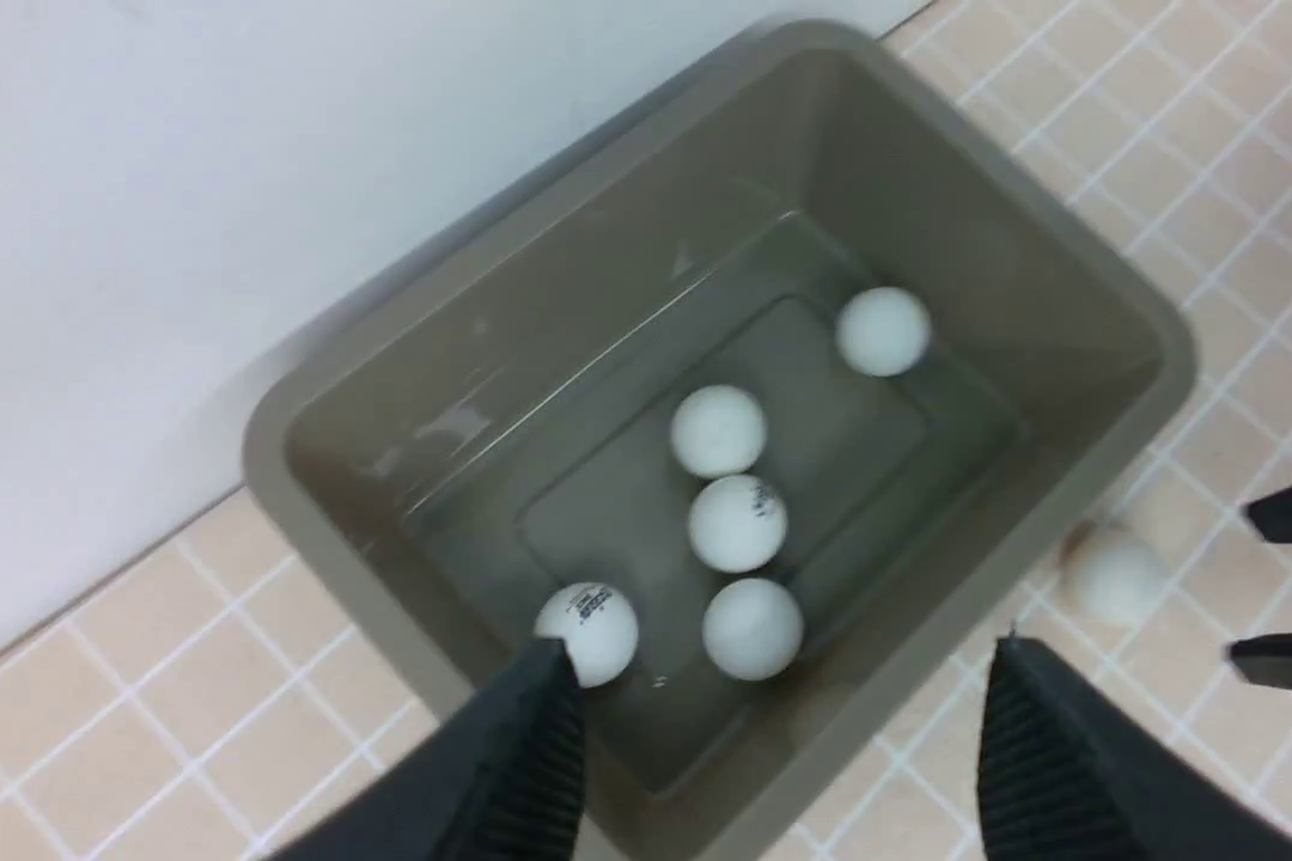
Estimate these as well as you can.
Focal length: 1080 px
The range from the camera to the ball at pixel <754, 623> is 40 centimetres.
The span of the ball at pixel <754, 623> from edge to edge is 4 centimetres.
